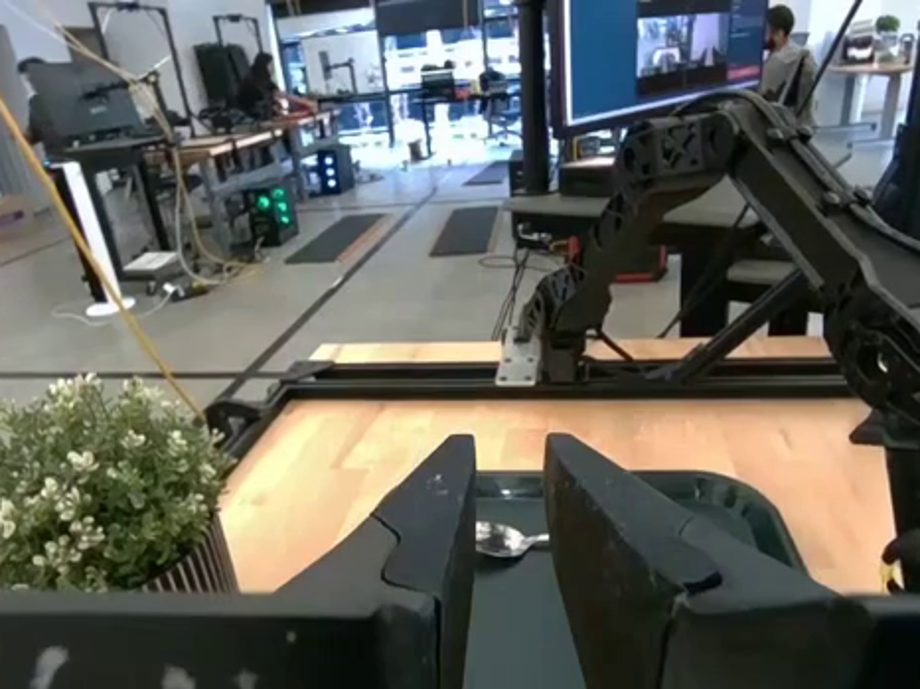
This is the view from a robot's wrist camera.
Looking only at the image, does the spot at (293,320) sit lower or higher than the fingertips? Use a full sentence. The spot at (293,320) is higher in the image.
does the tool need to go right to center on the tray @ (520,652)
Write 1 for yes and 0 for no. 1
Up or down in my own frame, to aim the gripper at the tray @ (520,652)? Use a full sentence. For pointing at the tray @ (520,652), the required vertical shift in the end effector's frame is down.
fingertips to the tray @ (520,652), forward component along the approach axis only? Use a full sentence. To be level with the tray @ (520,652), the gripper must still advance 0.280 meters.
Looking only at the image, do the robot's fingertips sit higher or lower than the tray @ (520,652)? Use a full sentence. In the image, the robot's fingertips appear higher than the tray @ (520,652).
